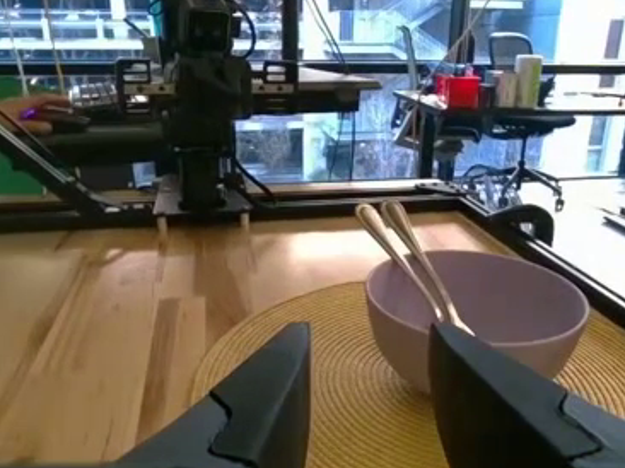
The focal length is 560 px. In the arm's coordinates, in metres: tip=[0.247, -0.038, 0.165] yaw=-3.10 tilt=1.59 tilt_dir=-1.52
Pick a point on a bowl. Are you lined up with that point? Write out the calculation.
Bowl: pixel (525, 310)
Where the gripper would land, going straight down: below the picture
Offset right in the picture ≈ 0.138 m
Offset up in the picture ≈ 0.281 m
Picture right, in the arm's axes = (cos(yaw), sin(yaw)) = (cos(-3.10), sin(-3.10)) = (-0.999, -0.042)
Picture up, in the arm's axes = (-sin(yaw), cos(yaw)) = (0.042, -0.999)
Move = offset right × picture right + offset up × picture up = 0.138 × (-0.999, -0.042) + 0.281 × (0.042, -0.999) = (-0.126, -0.287) m
Goal = tip + move = (0.247, -0.038) + (-0.126, -0.287) = (0.121, -0.325) m
Distance to move = √((-0.126)² + (-0.287)²) = 0.313 m
Lined up (within 0.02 m)? 0.313 ≥ 0.02, so no
